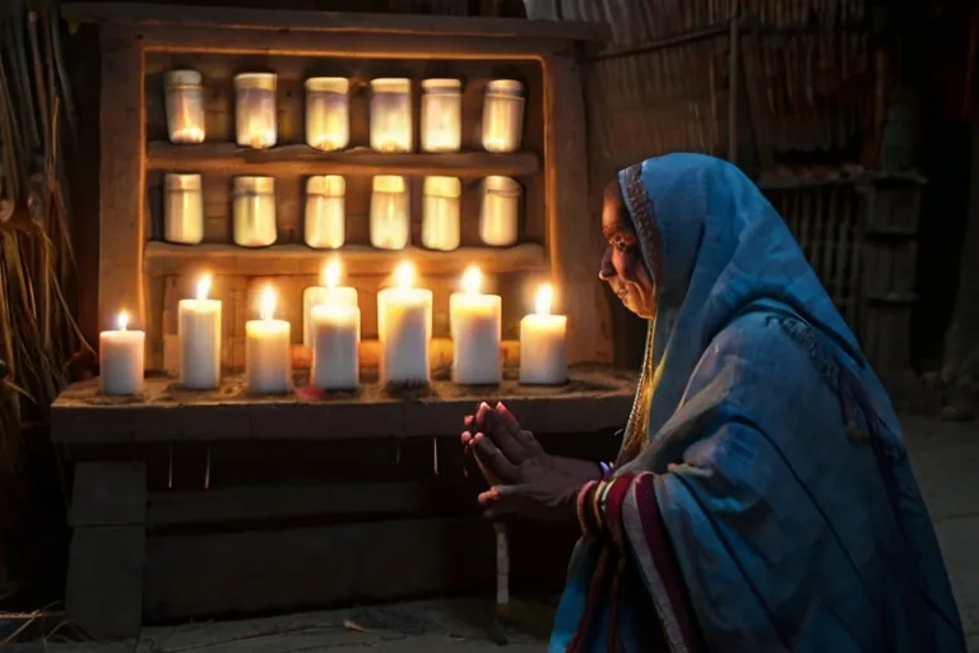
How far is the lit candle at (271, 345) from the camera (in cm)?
291.2
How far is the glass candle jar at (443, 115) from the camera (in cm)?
335.0
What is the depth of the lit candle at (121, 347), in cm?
289.5
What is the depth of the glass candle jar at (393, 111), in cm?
331.4
